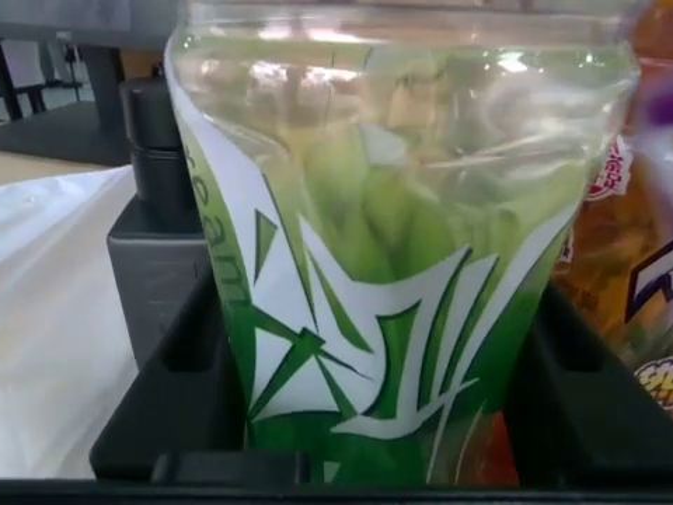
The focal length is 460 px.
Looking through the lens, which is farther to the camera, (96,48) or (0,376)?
(96,48)

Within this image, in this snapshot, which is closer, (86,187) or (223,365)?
(223,365)

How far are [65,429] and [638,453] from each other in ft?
0.603

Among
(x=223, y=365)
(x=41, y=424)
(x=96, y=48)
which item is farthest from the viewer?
(x=96, y=48)

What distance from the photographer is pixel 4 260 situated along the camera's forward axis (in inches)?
6.69

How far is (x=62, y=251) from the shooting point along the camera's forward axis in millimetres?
186

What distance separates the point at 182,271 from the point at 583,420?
0.107 m

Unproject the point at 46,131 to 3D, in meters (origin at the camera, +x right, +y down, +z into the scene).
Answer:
(-0.325, -0.136, 0.504)

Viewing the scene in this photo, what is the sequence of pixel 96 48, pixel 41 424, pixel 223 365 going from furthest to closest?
1. pixel 96 48
2. pixel 41 424
3. pixel 223 365

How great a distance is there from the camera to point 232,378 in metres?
0.084

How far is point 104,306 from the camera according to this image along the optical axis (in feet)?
0.671

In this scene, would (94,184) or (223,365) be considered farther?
(94,184)

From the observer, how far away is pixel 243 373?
0.277 feet

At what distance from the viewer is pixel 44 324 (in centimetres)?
18.6

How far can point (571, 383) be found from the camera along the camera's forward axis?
77mm

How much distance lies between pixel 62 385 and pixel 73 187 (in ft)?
0.265

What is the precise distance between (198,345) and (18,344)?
135 mm

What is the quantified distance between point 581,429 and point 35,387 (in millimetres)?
193

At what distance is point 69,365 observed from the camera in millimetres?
189

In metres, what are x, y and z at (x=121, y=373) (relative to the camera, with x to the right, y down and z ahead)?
(-0.092, 0.052, 0.193)

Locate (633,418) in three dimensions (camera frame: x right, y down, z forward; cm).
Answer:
(4.6, 2.6, 7.1)

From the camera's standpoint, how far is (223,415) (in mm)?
77

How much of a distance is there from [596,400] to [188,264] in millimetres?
106
